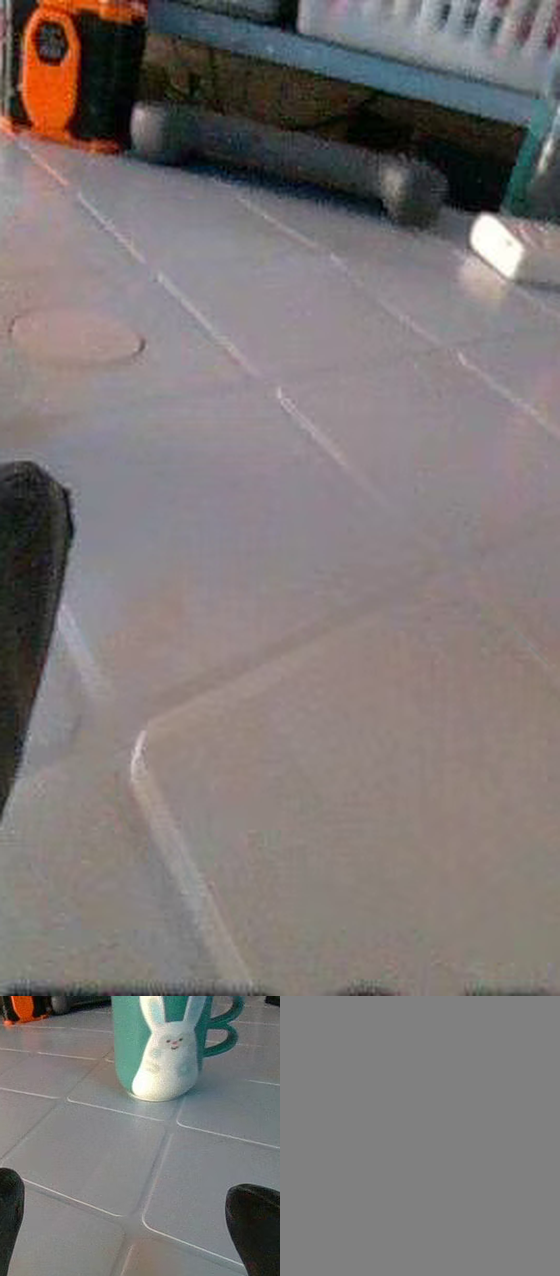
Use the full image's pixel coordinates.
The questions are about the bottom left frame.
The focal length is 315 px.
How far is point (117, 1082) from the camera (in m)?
0.31
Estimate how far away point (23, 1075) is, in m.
0.34
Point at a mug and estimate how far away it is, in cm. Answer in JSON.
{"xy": [168, 1038], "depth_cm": 22.5}
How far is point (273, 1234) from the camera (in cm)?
7.8
